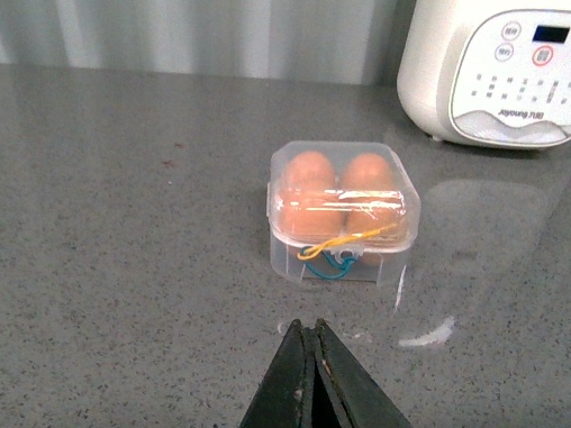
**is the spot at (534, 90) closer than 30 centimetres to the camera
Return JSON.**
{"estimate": false}

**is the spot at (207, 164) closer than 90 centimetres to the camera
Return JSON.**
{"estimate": true}

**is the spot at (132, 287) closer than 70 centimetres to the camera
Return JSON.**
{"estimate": true}

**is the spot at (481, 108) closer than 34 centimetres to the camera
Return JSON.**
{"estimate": false}

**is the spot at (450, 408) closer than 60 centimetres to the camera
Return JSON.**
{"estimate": true}

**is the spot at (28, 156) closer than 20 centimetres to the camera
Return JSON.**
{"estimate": false}

